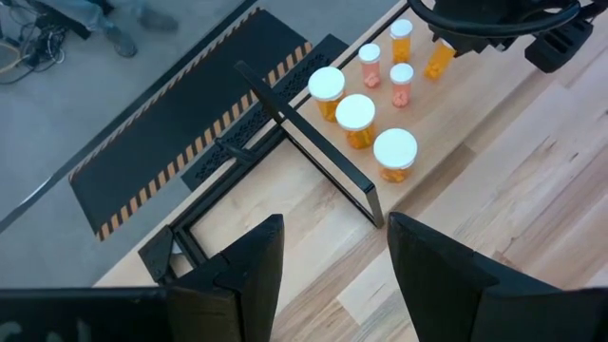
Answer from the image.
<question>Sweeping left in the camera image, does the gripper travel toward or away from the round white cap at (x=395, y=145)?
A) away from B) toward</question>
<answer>A</answer>
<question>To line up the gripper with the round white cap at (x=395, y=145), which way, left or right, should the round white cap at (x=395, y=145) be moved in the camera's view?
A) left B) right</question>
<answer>A</answer>
